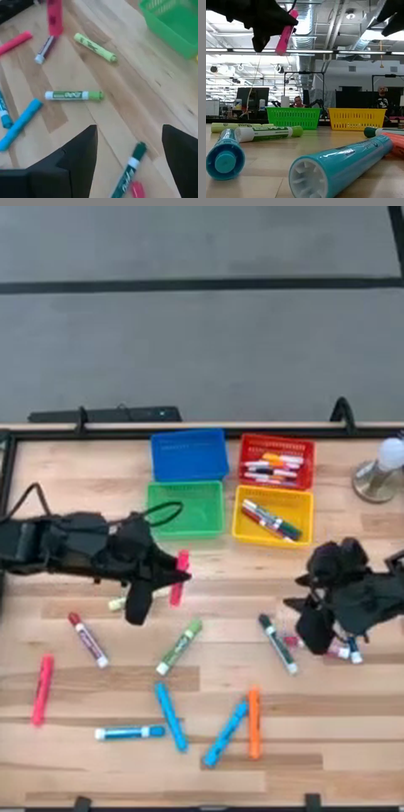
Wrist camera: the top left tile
Measured in the wrist cam image, the dark green marker seen at (130,163)'s vertical distance from the end effector's aim line is 13.3 centimetres down.
The side of the gripper that the dark green marker seen at (130,163) is on is the right.
